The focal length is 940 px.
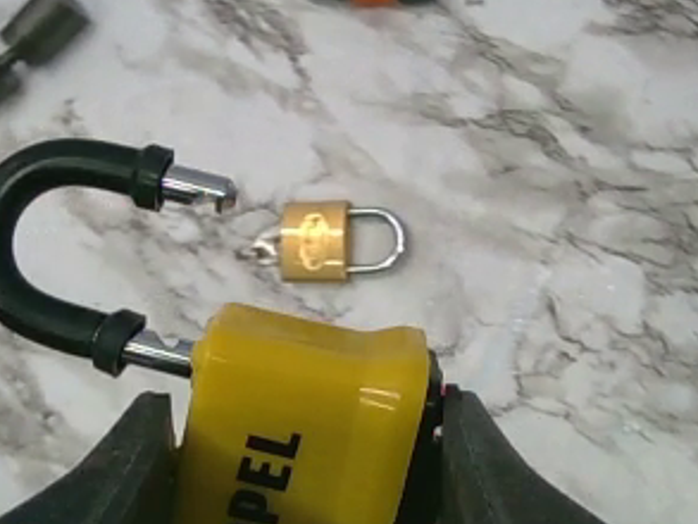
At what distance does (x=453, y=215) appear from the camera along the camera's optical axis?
414 millimetres

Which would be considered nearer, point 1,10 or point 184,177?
point 184,177

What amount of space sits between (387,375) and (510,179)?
0.938ft

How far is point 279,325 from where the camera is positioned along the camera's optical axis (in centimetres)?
14.4

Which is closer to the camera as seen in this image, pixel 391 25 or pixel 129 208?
pixel 391 25

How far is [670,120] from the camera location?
15.25 inches

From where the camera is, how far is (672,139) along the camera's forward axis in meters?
0.386

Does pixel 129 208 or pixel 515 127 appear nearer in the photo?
pixel 515 127

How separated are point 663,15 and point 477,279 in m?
0.136

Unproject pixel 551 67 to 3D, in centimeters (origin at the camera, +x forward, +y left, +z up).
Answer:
(40.9, -8.8, 8.5)

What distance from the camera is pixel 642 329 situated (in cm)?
37.7

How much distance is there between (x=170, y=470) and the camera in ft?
0.427

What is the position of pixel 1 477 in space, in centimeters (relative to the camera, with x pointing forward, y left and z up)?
(47.6, 17.8, -11.0)

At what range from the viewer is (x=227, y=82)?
46.7 cm

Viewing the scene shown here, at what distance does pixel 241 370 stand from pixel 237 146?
33.5 cm

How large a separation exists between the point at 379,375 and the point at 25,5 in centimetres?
42.3

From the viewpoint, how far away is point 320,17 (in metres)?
0.455

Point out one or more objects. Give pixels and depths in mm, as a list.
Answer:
- brass padlock [332,239]: 418 mm
- yellow padlock [306,475]: 135 mm
